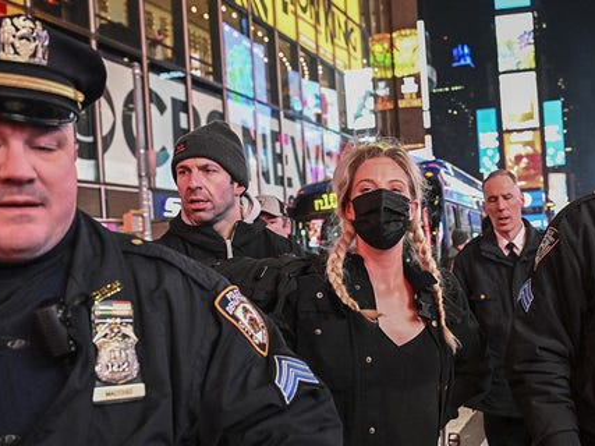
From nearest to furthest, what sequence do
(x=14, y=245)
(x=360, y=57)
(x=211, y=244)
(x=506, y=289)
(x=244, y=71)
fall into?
(x=14, y=245) < (x=211, y=244) < (x=506, y=289) < (x=244, y=71) < (x=360, y=57)

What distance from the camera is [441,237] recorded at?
52.5ft

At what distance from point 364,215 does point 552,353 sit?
3.50 ft

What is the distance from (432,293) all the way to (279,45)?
2420 centimetres

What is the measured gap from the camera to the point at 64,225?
188 cm

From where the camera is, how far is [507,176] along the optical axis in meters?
6.80

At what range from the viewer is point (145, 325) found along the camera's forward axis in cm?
189

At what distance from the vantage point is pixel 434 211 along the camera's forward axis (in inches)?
600

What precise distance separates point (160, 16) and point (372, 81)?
15878mm

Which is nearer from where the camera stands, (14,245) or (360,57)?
(14,245)

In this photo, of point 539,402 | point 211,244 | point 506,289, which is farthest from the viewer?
point 506,289

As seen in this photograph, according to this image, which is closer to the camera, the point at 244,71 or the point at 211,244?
the point at 211,244

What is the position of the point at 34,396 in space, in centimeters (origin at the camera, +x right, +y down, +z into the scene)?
(-59, 39, 177)

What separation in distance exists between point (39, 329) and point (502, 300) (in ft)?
15.4

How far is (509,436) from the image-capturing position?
5198 mm

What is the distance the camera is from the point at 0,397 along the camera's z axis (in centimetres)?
175

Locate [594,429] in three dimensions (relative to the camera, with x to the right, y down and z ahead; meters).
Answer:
(1.31, 0.91, 3.34)

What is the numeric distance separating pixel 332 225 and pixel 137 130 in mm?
8280

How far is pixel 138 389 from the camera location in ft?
5.96

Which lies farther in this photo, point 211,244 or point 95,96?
point 211,244

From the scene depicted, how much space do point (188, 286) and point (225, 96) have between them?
2100cm

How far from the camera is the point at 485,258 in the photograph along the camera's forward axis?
6.10 meters

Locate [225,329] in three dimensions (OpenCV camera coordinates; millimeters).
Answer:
(-182, 268, 1948)
